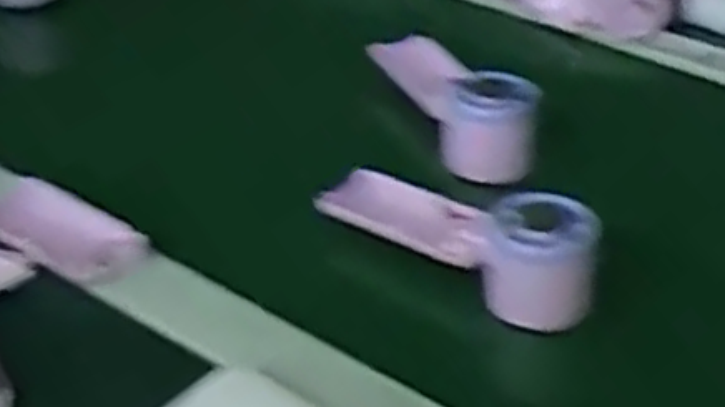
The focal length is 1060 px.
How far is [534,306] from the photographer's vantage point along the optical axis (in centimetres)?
55.3

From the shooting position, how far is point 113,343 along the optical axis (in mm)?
563

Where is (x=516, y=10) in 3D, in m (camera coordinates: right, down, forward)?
(0.127, -0.159, 0.862)

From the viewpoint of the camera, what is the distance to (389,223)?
62.3 cm

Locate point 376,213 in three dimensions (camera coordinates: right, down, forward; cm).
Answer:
(0.9, 0.6, 62.8)

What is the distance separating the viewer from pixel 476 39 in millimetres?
872

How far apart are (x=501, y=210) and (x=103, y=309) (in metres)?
0.215

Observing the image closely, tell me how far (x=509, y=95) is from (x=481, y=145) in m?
0.036

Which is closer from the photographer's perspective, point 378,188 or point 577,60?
point 378,188

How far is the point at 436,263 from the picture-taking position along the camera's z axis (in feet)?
1.943

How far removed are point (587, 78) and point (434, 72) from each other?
0.132m

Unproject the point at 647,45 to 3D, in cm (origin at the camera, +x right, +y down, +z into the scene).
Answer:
(23.3, -13.0, 84.4)

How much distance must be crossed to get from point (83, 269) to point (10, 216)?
0.173 ft

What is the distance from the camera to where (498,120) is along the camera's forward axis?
65.7 cm

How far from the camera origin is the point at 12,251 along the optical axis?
1.986 feet

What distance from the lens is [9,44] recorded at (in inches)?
35.20

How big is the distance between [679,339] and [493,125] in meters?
0.191

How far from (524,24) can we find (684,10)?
5.21 inches

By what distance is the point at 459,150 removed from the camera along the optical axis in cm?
66.6
